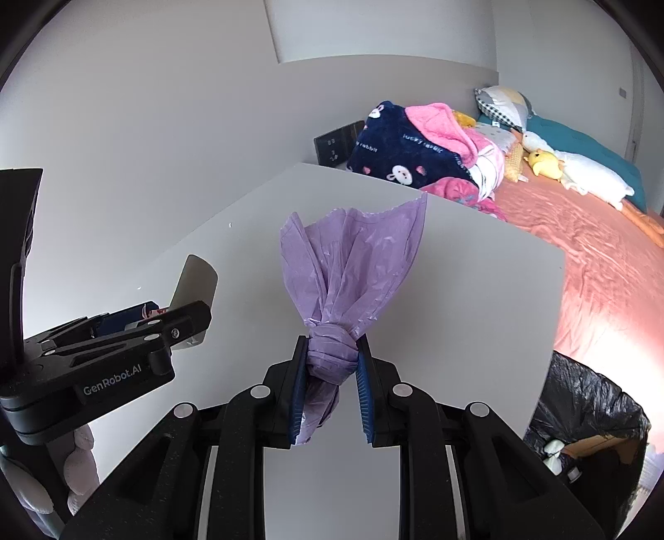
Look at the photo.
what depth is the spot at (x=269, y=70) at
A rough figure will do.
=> 32 centimeters
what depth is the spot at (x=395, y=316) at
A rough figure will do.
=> 21 centimeters
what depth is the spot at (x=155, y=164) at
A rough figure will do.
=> 27 centimeters
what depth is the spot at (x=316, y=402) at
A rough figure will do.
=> 10 centimeters
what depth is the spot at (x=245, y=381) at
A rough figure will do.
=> 19 centimeters
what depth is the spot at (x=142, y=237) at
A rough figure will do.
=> 30 centimeters
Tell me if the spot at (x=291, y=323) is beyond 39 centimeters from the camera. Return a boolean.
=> false
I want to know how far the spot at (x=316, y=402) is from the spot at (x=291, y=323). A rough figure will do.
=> 13 centimeters
